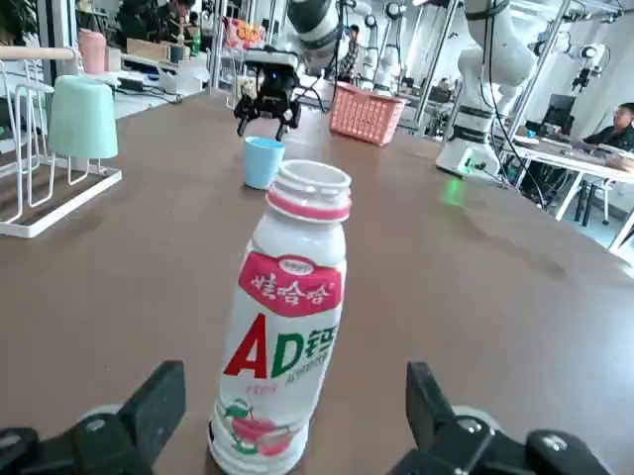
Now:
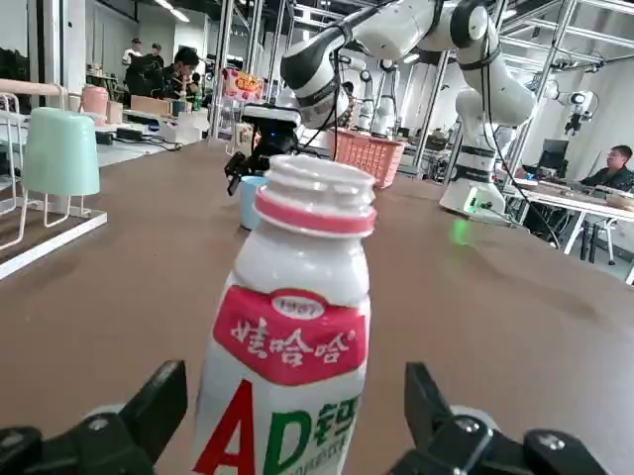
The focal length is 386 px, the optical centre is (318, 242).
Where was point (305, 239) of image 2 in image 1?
[301, 223]
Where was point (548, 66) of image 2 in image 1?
[560, 17]
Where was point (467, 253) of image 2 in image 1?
[454, 214]
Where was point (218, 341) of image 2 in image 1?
[242, 288]
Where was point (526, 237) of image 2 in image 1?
[516, 199]
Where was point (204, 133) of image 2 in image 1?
[204, 83]
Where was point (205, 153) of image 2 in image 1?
[207, 106]
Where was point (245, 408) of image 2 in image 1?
[260, 331]
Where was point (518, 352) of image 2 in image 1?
[485, 304]
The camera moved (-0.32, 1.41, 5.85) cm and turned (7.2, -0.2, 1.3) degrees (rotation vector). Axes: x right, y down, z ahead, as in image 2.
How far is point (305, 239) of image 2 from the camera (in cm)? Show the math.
Match in image 1: (301, 223)
Lens distortion: small
With the camera's turn undone = (301, 223) rotated by (-7.2, 0.2, -1.3) degrees = (302, 272)
Disparity in y = 272 - 239 = 33 px
Pixels from centre = 272 - 242 = 30 px
Depth = (focal length * move down - pixels from centre * move ahead) / disparity = (386 * 1.41 - 30 * 5.85) / 33 = (544.26 - 175.5) / 33 = 368.76 / 33 = 11.2 cm
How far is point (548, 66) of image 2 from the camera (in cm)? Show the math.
Match in image 1: (560, 17)
Lens distortion: small
With the camera's turn undone = (560, 17) rotated by (-7.2, 0.2, -1.3) degrees = (542, 72)
Disparity in x = 542 - 548 = -6 px, too small to triangulate
Depth by eye ≈ 239.5 cm
